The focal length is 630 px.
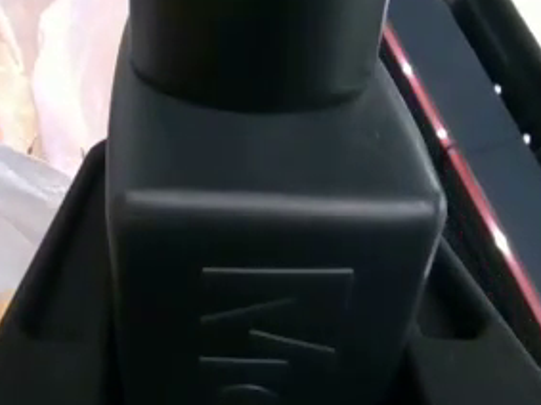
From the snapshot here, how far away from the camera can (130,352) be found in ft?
0.233

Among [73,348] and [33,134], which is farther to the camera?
[33,134]

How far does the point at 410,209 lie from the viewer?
0.210 ft

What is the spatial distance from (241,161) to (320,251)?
1.2 cm

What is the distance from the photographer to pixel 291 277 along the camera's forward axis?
0.215 ft

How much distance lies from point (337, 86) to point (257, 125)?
0.034 feet

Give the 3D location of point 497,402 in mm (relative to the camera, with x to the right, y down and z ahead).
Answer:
(25, 23, 76)

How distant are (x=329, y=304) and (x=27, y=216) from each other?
87 mm

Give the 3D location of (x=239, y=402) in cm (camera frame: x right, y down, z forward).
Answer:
(-0.4, 2.5, 7.8)

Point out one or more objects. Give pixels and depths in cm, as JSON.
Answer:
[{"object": "handheld scanner", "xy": [266, 63], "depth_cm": 6.7}]

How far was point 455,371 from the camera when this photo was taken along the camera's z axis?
79 mm

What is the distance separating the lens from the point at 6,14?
34.6 centimetres

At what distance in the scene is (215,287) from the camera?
6.5cm

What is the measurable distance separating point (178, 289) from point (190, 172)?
0.013 m

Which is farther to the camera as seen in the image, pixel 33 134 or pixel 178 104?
pixel 33 134

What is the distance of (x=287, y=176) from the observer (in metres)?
0.064

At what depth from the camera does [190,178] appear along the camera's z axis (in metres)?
0.062
